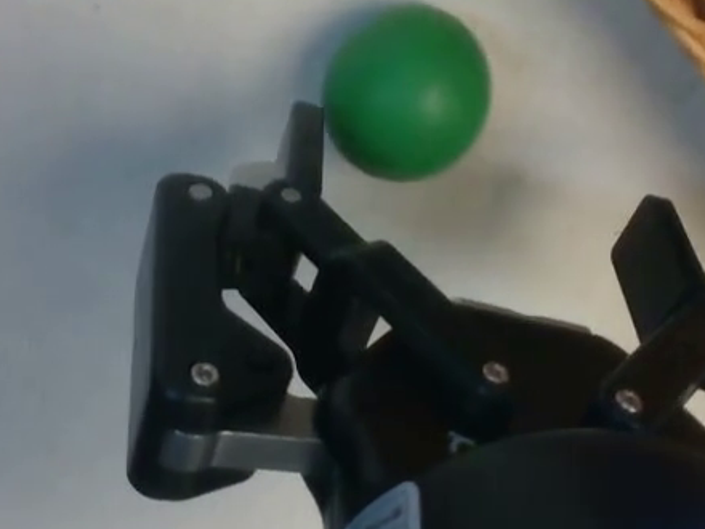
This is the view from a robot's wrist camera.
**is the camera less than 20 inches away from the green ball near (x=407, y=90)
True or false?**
True

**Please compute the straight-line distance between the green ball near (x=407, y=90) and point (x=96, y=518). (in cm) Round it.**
Around 24 centimetres

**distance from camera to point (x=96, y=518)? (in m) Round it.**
Around 0.39 metres

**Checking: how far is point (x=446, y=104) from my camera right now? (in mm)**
Around 236 millimetres

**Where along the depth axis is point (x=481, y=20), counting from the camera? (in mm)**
Around 264 millimetres

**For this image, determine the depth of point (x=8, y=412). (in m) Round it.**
Around 0.35 metres

